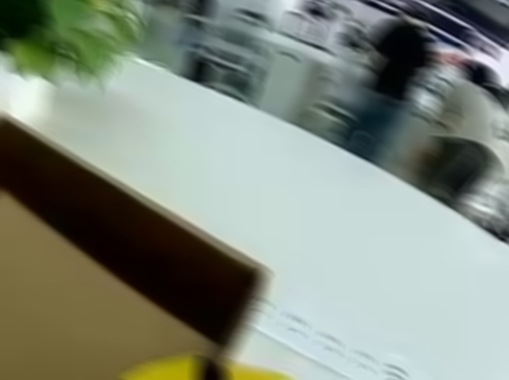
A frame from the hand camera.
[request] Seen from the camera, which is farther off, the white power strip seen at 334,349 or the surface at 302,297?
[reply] the surface at 302,297
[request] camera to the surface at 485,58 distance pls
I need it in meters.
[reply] The camera is 2.40m from the surface at 485,58.
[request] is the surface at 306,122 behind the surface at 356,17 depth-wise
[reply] No
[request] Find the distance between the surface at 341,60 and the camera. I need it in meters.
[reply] That's 2.79m.
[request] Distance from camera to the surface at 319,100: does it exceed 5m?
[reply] No
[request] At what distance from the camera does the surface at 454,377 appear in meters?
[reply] Roughly 0.33m from the viewpoint.
